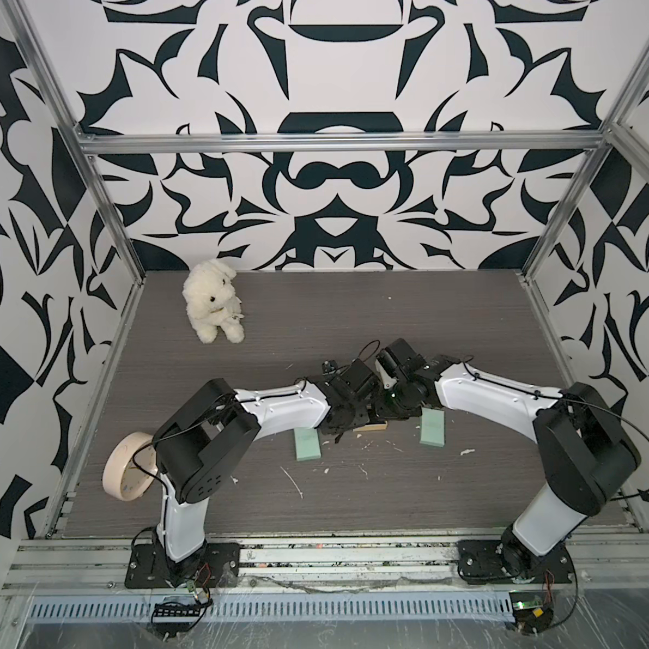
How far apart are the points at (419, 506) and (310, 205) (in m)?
0.760
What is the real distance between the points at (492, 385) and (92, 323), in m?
0.917
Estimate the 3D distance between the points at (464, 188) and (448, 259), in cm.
24.1
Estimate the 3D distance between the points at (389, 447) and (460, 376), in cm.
34.2
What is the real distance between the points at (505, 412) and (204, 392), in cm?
39.5
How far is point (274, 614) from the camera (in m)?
0.713
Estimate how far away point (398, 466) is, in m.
0.882
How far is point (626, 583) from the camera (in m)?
0.741
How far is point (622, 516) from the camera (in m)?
0.821
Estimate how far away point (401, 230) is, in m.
1.163
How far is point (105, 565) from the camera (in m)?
0.768
